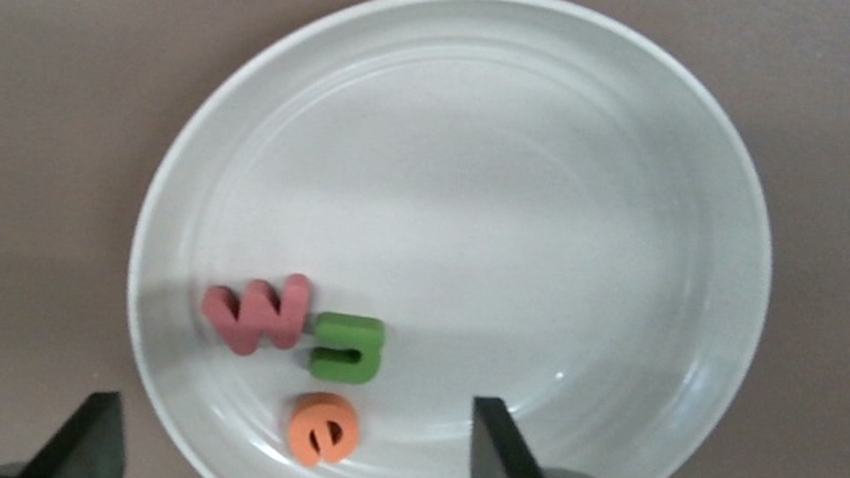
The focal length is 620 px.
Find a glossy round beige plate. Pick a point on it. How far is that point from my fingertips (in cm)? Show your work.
Where the fingertips would meet: at (303, 413), depth ≈ 16.4 cm
Glossy round beige plate: at (547, 121), depth ≈ 19.4 cm
Forward = object depth − fingertip depth = 19.4 − 16.4 = 3.0 cm
Right of the fingertips ≈ 7.5 cm
Down from the fingertips ≈ -8.1 cm
Straight-line distance = √(forward² + right² + down²) = √(3.0² + 7.5² + (-8.1)²) = 11.4 cm
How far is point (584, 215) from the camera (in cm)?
20.5
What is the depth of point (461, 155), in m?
0.198
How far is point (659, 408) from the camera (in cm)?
21.4
